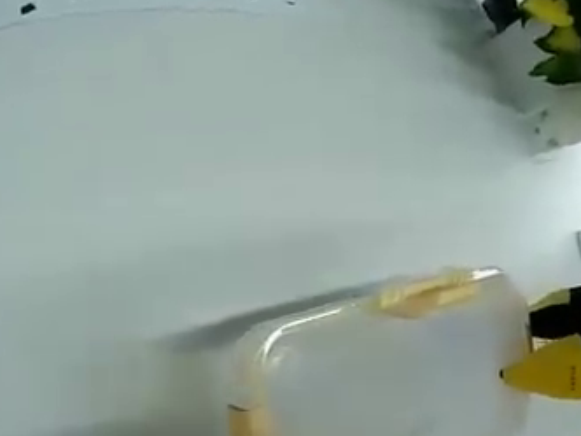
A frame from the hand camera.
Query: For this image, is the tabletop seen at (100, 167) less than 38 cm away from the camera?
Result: yes
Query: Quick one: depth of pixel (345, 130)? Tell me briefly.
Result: 26.2 cm, roughly.
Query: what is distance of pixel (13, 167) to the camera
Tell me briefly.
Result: Approximately 15.2 cm.
